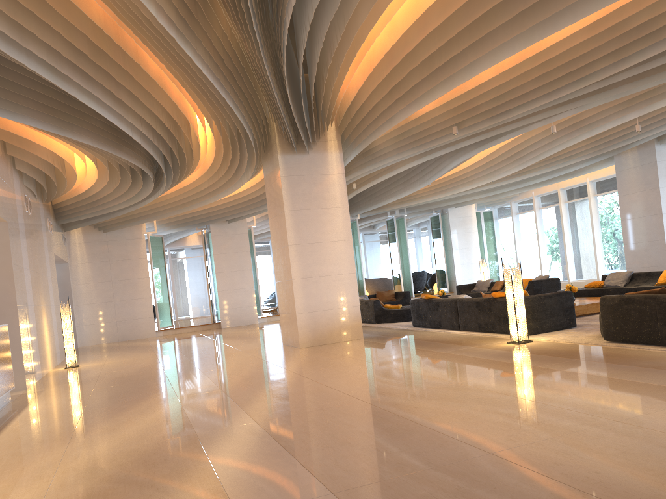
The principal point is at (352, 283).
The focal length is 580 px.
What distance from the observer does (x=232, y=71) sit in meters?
6.91

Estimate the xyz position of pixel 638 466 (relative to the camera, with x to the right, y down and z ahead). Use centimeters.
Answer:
(146, 94, 296)

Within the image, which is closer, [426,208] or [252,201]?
[252,201]

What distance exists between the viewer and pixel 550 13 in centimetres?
590

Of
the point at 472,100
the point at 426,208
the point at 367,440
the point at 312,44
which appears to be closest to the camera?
the point at 367,440

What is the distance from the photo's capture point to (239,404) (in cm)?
580

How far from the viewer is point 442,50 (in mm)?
7132

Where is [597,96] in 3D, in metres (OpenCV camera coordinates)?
(3.84, -2.93, 9.06)

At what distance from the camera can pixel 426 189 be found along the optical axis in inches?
745

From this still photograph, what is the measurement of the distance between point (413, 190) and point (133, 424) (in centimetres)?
1290

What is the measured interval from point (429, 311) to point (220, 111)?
541 cm

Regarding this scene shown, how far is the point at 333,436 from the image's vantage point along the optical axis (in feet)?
13.7

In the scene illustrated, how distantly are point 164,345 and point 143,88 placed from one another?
8530mm

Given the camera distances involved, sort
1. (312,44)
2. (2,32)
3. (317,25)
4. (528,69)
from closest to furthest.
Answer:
(2,32) < (317,25) < (312,44) < (528,69)

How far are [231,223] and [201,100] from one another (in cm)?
1165

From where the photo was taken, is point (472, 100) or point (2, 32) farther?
point (472, 100)

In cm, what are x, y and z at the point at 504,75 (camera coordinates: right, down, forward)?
(228, -313, 869)

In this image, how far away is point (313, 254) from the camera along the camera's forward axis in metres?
10.6

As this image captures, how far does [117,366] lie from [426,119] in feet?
24.0

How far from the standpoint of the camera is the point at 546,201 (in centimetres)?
2131

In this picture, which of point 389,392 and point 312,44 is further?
point 312,44

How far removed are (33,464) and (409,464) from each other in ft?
9.58

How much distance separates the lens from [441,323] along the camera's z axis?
1073 centimetres
